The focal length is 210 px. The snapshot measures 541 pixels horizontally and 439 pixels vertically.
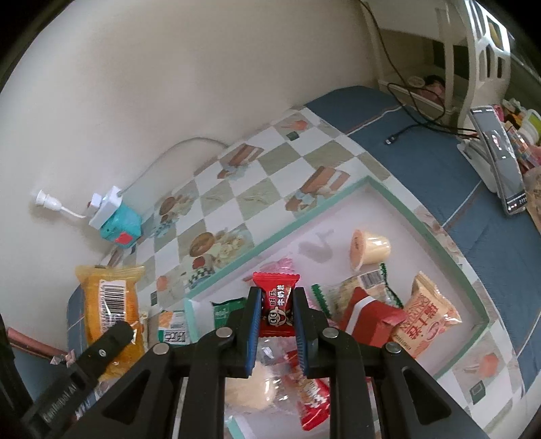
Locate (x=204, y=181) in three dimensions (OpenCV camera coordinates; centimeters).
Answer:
(-14.0, -11.3, 39.1)

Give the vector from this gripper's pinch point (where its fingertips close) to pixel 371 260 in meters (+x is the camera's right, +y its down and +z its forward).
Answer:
(0.094, -0.015, 0.059)

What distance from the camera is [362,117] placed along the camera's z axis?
1.053ft

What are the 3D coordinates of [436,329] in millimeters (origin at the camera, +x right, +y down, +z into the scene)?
(136, 76, 122)

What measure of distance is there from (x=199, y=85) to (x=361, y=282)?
0.42 meters

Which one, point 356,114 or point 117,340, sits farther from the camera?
point 356,114

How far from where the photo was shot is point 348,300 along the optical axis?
0.602 ft

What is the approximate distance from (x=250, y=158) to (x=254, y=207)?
0.400 ft

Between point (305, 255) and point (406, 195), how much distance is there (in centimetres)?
15.5

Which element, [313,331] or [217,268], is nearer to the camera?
[313,331]

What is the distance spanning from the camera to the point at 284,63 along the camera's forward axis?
0.32 metres

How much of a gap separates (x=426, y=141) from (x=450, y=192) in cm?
11.1

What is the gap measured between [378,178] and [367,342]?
0.22 metres

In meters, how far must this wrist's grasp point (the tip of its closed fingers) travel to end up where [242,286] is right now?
0.13

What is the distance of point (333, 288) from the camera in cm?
20.8

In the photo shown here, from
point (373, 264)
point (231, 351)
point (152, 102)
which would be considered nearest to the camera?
point (231, 351)

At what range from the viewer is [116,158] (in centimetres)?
31.5

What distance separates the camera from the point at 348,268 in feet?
0.71

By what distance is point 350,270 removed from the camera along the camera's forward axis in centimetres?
21.6

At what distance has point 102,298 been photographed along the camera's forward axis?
0.396 ft

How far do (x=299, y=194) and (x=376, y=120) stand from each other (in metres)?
0.22

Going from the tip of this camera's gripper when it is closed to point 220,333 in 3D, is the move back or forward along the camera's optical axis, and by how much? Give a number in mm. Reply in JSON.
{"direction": "back", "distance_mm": 52}

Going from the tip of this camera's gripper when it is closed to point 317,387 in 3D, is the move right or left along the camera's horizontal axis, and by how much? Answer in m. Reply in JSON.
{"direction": "right", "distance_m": 0.035}

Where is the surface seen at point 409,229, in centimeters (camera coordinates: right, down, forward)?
(15.5, -1.0, 20.3)

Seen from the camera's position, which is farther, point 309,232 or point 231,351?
point 309,232

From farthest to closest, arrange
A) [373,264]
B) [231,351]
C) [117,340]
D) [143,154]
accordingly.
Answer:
[143,154]
[373,264]
[117,340]
[231,351]

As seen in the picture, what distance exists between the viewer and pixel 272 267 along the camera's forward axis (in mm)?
246
